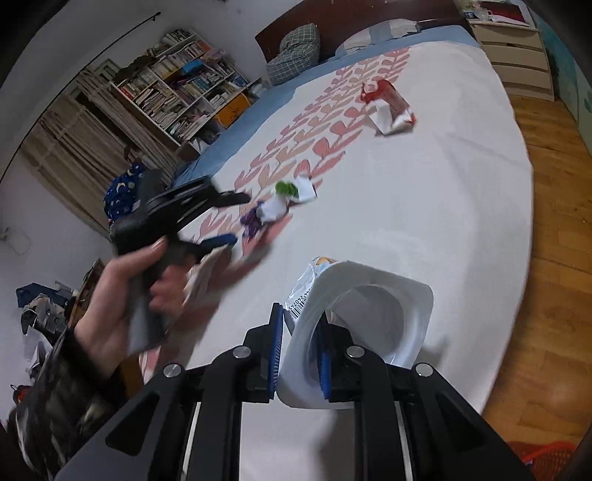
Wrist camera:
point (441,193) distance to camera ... 16.9 cm
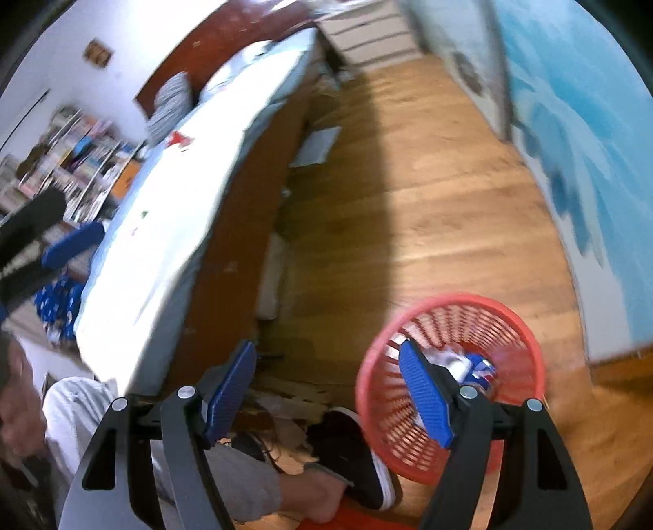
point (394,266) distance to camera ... 66.7 cm
